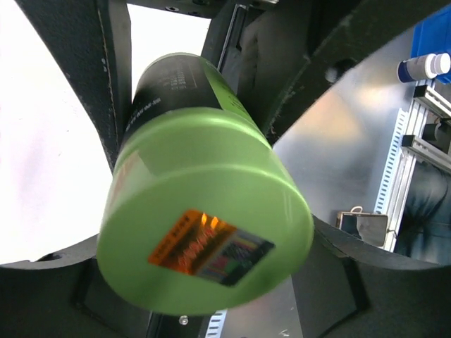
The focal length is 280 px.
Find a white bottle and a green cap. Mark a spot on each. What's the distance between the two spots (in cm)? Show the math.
White bottle: at (423, 67), depth ≈ 57.8 cm
Green cap: at (211, 232), depth ≈ 6.4 cm
Gap across the image ≈ 48.1 cm
Depth gap = 57.8 - 6.4 = 51.4 cm
Total distance = √(gap across the image² + depth gap²) = √(48.1² + 51.4²) = 70.4 cm
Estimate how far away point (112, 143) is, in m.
0.10
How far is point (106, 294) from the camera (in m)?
0.08
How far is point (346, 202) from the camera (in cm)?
58.9
